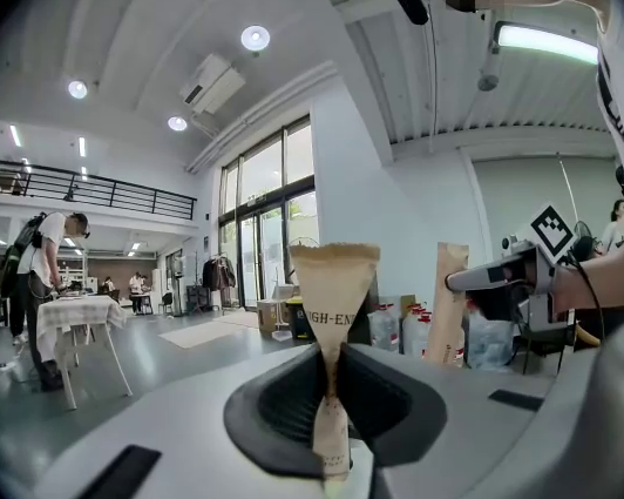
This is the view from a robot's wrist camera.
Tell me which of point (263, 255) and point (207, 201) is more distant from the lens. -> Point (207, 201)
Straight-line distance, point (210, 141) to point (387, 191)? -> ~5.76 meters
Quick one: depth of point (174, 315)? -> ~3.92 meters
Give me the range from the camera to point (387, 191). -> ~2.31 meters
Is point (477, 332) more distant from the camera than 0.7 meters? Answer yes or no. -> Yes
